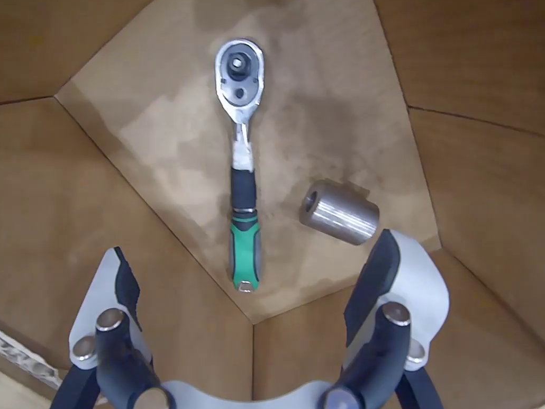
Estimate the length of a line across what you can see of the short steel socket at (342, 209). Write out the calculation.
Real size ≈ 4.0 cm
Edge pixels: (331, 235), (351, 189)
Size in the image = √((351 − 331)² + (235 − 189)²) = 50 px
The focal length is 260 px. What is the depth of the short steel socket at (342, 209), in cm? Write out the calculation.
Distance = focal length × real size ÷ size in the image = 260 × 4.0 ÷ 50 = 20.8 cm
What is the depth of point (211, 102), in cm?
19.1
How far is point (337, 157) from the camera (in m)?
0.212
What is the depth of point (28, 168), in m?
0.149
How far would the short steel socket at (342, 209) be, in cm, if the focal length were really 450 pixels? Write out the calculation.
Distance = focal length × real size ÷ size in the image = 450 × 4.0 ÷ 50 = 36.0 cm
